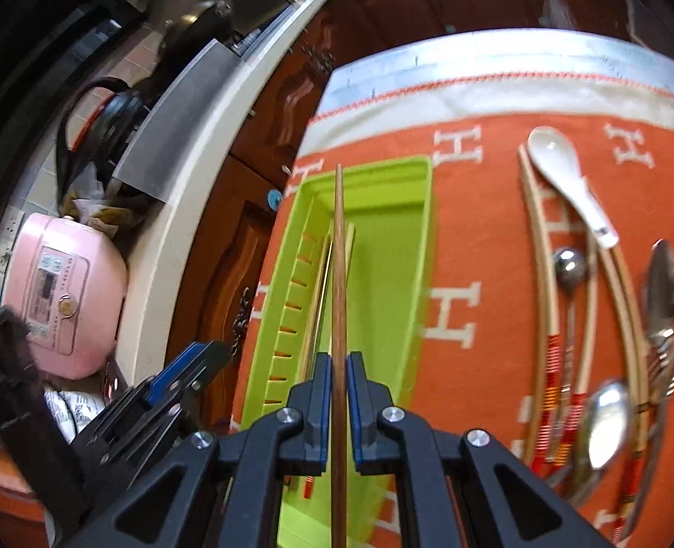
> Please determine whether the surface at (409, 194) is closer to the camera than the surface at (417, 377).
A) No
B) Yes
A
> what is distance of the surface at (488, 259) to the camera
A) 17.2 cm
B) 75.4 cm
C) 158.0 cm
D) 36.0 cm
A
> Nearer to camera: the surface at (298, 319), or the surface at (416, 359)?
A) the surface at (416, 359)
B) the surface at (298, 319)
A
> how far the surface at (488, 259) from the surface at (493, 357)
A) 6.6 cm
B) 10.6 cm
A
> Could you tell me how far apart the surface at (416, 359) and the surface at (367, 418) really are?
A) 10.0 cm
B) 6.5 cm
A
> Is the surface at (367, 418) or the surface at (493, 357) the nearer one?
A) the surface at (367, 418)
B) the surface at (493, 357)
A
